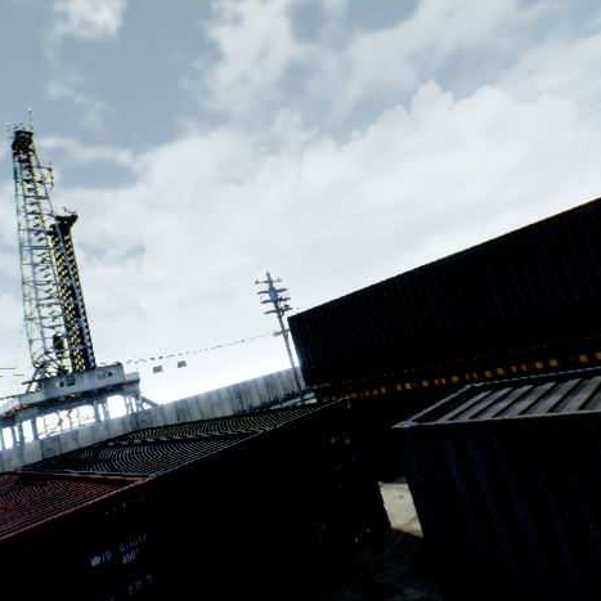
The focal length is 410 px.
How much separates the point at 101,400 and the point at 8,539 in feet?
149

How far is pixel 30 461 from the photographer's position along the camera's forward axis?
27.3m

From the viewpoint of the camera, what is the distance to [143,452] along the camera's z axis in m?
10.5

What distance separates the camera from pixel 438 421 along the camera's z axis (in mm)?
5860

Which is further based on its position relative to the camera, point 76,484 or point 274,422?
point 274,422

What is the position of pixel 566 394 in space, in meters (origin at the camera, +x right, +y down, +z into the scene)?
(3.38, 1.25, 5.68)

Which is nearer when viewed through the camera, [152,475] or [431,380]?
[152,475]

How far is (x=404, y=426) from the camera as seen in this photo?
218 inches

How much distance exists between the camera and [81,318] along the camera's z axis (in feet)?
130

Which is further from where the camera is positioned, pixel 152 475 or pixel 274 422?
pixel 274 422

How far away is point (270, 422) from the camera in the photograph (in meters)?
9.96

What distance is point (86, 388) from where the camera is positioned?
34579 millimetres

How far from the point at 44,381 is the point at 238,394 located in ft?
58.2

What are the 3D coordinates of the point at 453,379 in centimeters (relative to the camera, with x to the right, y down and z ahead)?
(416, 228, 1194)

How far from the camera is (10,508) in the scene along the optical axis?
7213mm

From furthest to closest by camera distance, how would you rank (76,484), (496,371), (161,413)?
1. (161,413)
2. (496,371)
3. (76,484)

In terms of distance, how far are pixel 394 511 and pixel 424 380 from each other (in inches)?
147

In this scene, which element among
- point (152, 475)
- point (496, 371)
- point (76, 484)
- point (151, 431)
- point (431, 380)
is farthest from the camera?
point (151, 431)

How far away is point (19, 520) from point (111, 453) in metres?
6.30

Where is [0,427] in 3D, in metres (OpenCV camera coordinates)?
(-29.67, 12.91, 37.78)

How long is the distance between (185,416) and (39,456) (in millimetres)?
12120

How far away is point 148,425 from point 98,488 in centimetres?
2952

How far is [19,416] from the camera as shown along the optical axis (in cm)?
3158
